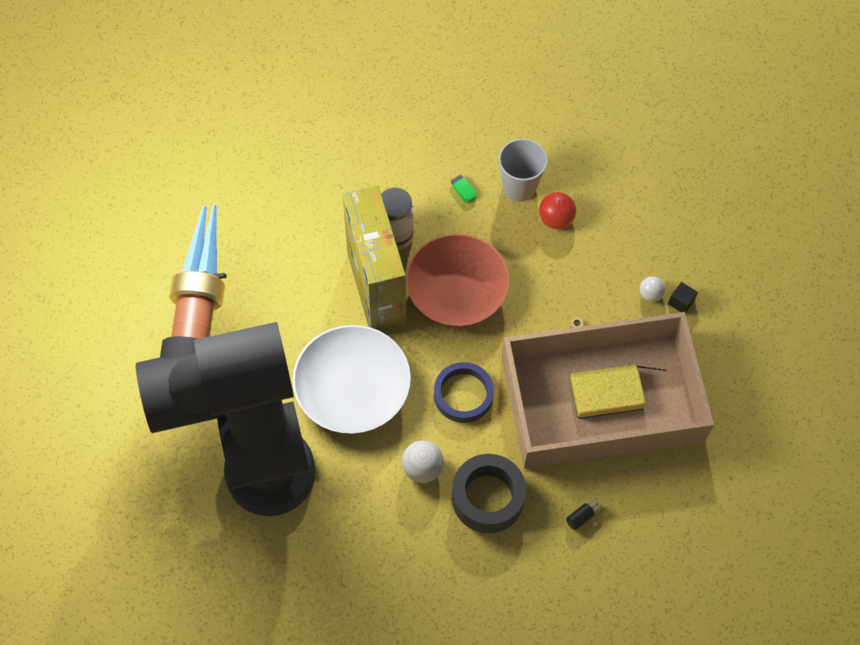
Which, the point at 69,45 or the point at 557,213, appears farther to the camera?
the point at 69,45

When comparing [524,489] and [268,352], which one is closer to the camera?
[268,352]

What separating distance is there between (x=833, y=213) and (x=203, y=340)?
3.833 feet

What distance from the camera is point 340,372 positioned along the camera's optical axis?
2420 mm

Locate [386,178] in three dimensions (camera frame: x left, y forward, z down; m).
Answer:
(0.076, 2.585, -0.253)

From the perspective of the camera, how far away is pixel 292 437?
7.152 ft

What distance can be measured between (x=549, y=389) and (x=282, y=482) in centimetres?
46.6

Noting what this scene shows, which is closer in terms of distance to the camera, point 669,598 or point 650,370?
point 669,598

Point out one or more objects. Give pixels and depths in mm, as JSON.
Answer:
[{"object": "block", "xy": [682, 297], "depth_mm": 2453}, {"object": "plug", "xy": [464, 188], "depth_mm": 2558}]

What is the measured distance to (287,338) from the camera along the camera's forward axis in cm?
245.0

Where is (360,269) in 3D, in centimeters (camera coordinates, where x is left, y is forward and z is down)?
(11.2, 234.9, -8.4)

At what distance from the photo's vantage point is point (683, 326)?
7.824 ft

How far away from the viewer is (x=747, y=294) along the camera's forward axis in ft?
8.183

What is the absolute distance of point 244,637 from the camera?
2235mm

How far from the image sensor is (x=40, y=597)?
2.258 m

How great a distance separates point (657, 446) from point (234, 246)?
31.19 inches

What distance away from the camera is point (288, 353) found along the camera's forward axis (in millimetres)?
2438

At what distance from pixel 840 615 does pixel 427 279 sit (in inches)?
33.70
